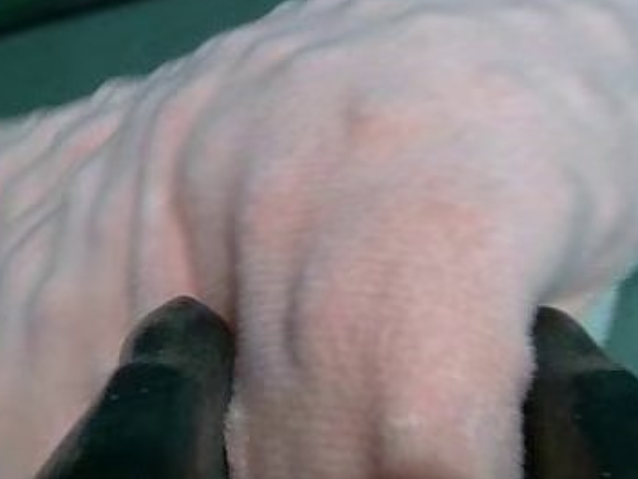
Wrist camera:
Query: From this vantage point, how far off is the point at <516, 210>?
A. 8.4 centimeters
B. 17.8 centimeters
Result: A
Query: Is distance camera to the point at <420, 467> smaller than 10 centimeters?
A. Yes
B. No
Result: A
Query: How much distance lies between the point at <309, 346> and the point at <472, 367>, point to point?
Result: 1.7 centimeters
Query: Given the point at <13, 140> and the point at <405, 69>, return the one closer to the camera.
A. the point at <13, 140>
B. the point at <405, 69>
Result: B
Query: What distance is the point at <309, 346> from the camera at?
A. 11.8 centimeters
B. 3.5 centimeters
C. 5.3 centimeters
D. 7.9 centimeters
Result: D
